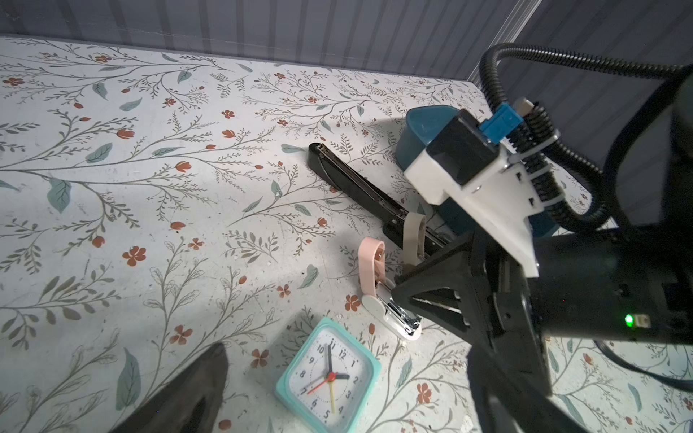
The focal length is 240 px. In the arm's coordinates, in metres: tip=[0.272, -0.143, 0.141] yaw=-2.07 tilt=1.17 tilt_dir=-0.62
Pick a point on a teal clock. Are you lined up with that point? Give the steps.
Teal clock: pixel (328, 379)
Going straight down, the gripper lands at: (304, 391)
Error right in the image ≈ 0.017 m
Error up in the image ≈ 0.007 m
Image right, in the arm's axes = (cos(yaw), sin(yaw)) = (cos(-2.07), sin(-2.07)) = (-0.479, -0.878)
Image up, in the arm's axes = (-sin(yaw), cos(yaw)) = (0.878, -0.479)
Move = error right × image right + error up × image up = 0.017 × (-0.479, -0.878) + 0.007 × (0.878, -0.479) = (-0.002, -0.018) m
New position = tip + move = (0.272, -0.143) + (-0.002, -0.018) = (0.270, -0.161) m
Distance to move = √((-0.002)² + (-0.018)²) = 0.018 m
Lined up (within 0.02 m)? 0.018 < 0.02, so yes
